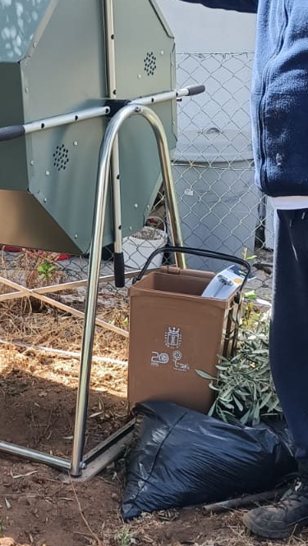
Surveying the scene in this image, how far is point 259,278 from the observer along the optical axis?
5.69 metres

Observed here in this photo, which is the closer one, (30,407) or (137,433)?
(137,433)

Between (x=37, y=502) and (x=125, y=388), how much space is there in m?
1.03

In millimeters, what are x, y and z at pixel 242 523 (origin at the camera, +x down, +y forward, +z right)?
(812, 2941, 286)

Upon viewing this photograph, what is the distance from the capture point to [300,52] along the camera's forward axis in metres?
2.47

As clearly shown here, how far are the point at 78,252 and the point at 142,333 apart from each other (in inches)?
15.4

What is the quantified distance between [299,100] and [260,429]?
116cm

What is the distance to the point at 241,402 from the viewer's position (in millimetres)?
3267

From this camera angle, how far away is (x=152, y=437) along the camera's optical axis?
3.06 metres

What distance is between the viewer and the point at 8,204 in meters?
3.06

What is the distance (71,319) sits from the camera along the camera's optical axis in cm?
502

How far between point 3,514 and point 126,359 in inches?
56.2

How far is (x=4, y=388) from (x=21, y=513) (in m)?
1.15

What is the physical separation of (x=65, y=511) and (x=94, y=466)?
24 cm

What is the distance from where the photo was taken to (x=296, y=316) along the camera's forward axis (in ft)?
9.24

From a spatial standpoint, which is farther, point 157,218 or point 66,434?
point 157,218

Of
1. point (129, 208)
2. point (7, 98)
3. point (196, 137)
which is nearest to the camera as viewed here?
point (7, 98)

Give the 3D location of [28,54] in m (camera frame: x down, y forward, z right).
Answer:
(-0.66, 2.72, -0.38)

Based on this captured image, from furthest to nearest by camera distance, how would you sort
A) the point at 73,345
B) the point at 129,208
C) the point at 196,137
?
the point at 196,137
the point at 73,345
the point at 129,208

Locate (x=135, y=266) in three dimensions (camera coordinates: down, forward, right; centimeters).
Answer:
(-4, 558, -11)

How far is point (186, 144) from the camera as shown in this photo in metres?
5.55

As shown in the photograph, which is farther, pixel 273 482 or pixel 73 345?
pixel 73 345

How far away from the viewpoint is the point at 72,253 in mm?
3180
